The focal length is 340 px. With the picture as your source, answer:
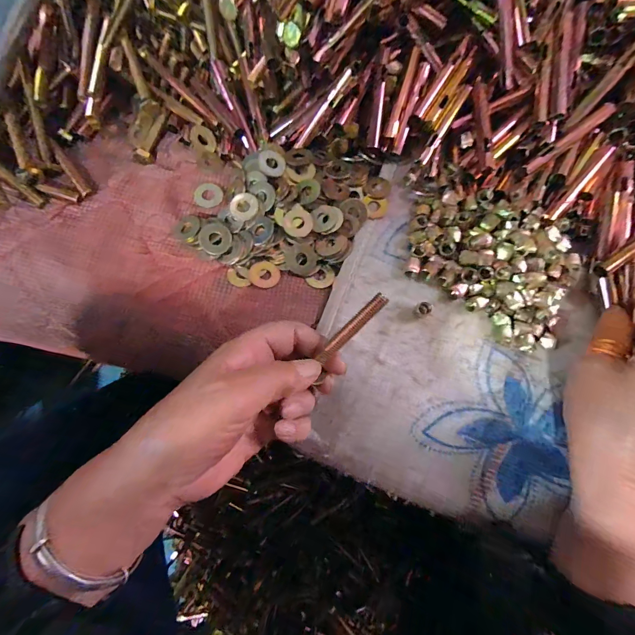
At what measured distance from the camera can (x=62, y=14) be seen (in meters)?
0.298

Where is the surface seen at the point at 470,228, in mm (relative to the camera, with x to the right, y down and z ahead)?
(127, -74, 272)

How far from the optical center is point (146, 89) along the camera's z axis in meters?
0.295

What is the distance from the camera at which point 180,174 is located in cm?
30.4

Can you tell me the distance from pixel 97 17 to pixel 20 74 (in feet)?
0.302

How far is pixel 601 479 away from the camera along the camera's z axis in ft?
0.658

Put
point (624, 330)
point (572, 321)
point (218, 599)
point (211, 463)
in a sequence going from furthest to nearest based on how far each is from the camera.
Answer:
point (218, 599) → point (572, 321) → point (624, 330) → point (211, 463)

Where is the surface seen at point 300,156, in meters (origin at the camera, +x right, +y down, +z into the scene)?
(-0.014, -0.144, 0.295)

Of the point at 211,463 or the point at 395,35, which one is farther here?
the point at 395,35

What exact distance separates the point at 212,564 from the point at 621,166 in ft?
2.551

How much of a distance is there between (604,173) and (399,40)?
211mm

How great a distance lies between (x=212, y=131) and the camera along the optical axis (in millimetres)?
306

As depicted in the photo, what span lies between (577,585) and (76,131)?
1.667 ft

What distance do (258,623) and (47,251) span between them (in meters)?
0.606

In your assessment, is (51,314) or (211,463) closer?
(211,463)

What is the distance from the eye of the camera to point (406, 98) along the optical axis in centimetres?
28.8

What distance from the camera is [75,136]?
0.303 m

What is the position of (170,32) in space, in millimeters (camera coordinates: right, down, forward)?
(-144, -282, 329)

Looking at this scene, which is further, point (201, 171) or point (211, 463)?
point (201, 171)

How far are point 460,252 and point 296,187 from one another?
14.7cm

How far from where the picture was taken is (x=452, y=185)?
0.293 m

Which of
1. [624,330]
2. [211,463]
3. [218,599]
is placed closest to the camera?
[211,463]

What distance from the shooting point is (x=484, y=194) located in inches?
10.88
